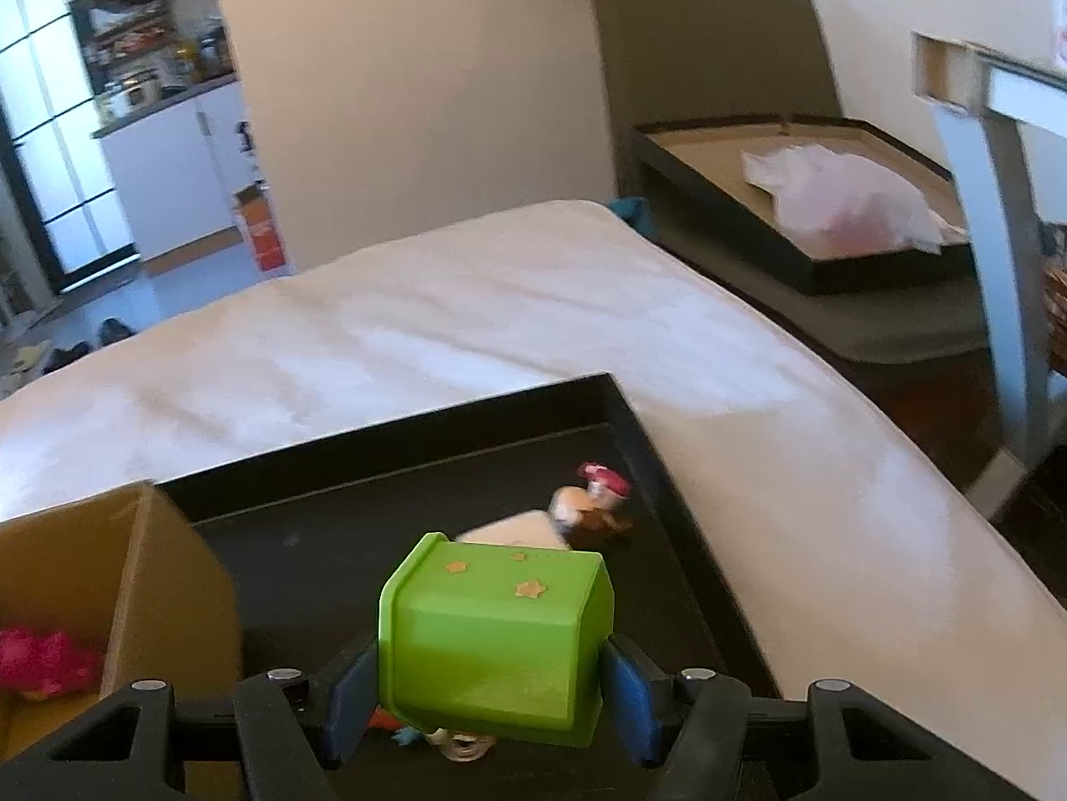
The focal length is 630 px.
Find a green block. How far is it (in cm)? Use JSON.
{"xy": [473, 654], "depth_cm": 12.0}
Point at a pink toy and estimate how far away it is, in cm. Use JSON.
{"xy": [22, 662], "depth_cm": 22.0}
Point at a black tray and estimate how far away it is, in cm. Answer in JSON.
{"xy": [310, 526], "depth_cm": 31.1}
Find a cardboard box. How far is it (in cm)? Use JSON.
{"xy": [142, 606], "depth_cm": 17.8}
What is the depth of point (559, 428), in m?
0.330
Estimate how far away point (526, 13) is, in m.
1.164
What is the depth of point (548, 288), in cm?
48.0
